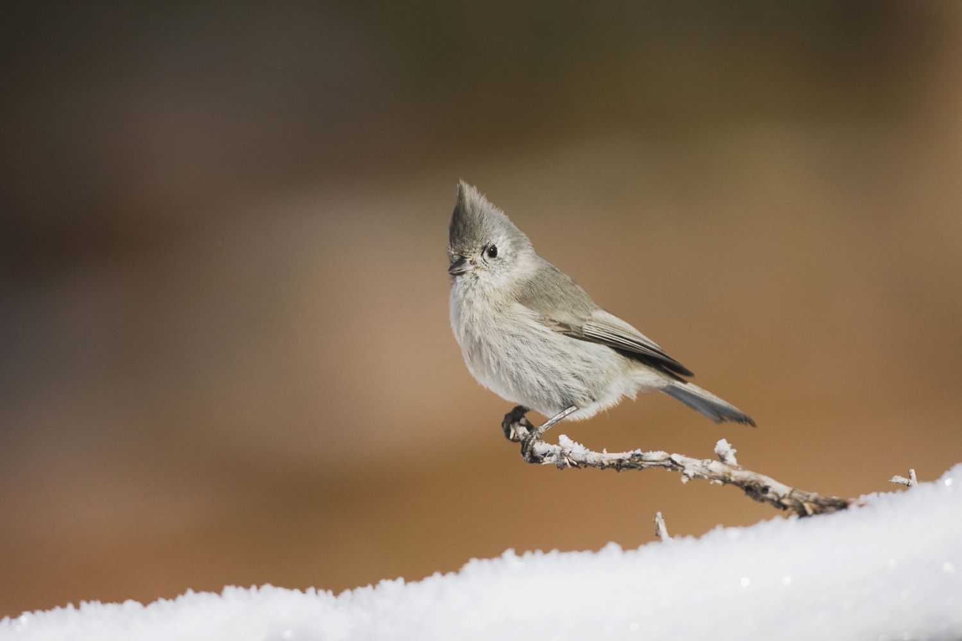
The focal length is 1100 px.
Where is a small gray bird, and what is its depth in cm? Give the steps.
Pixel: (548, 327)
Edge pixels: (447, 250), (753, 423)
Size in pixels = sqrt((753 - 447)^2 + (423 - 250)^2) = 352 px
Real size: about 13.5 cm
Depth = focal length * real size / size in pixels = 1100 * 13.5 / 352 = 42.2 cm
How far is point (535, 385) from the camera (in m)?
0.42
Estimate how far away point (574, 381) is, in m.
0.42
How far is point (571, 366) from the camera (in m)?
0.42
